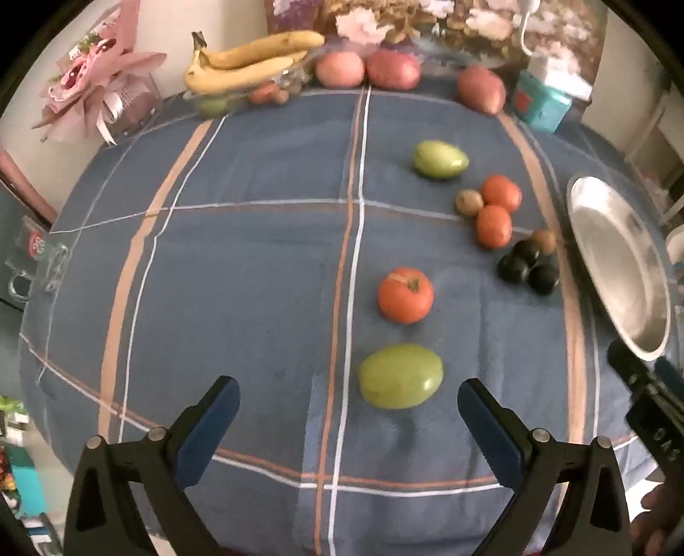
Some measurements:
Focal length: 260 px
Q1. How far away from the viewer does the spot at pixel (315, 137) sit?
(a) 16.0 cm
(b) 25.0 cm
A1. b

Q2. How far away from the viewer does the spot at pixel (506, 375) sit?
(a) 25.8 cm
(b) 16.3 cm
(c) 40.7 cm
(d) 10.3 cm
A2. b

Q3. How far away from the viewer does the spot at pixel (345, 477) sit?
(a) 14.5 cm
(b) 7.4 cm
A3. a

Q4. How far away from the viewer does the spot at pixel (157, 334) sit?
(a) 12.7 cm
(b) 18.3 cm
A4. b

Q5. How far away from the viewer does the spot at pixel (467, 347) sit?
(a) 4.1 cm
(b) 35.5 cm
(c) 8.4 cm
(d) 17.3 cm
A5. d

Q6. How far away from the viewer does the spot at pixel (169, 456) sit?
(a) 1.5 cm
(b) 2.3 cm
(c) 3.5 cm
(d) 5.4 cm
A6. d

